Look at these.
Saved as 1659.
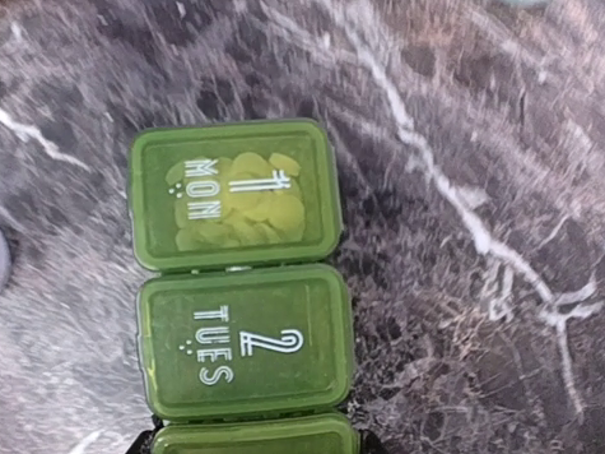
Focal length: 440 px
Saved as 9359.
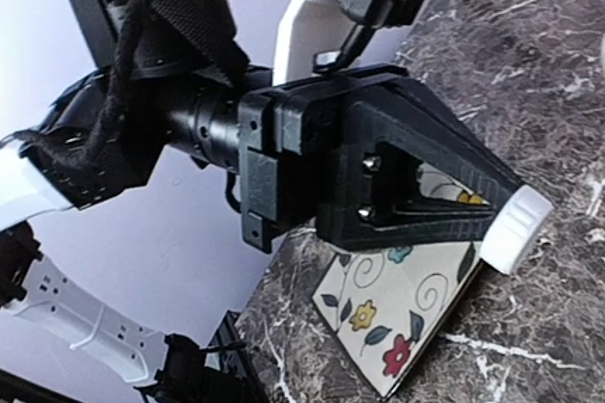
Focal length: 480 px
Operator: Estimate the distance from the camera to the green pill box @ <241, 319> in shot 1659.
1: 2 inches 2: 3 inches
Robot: 2
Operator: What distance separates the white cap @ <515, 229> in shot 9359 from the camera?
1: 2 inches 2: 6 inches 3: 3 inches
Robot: 2
